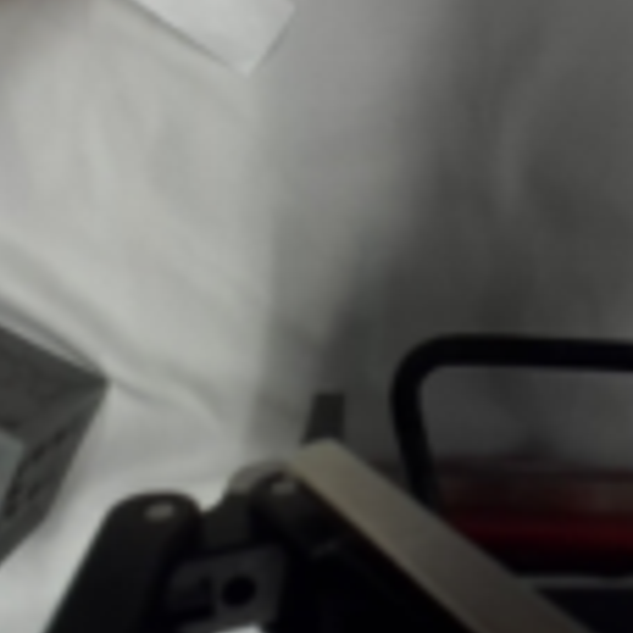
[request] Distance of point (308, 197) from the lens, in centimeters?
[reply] Its depth is about 20.9 cm.
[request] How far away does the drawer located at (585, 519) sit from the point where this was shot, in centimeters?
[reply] Around 20.1 cm.
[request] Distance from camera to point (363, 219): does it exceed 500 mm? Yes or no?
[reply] no
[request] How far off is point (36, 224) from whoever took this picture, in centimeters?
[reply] The depth is 22.0 cm.
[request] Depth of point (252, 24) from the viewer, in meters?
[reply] It's about 0.199 m away.
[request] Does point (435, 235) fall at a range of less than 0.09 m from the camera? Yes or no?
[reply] no
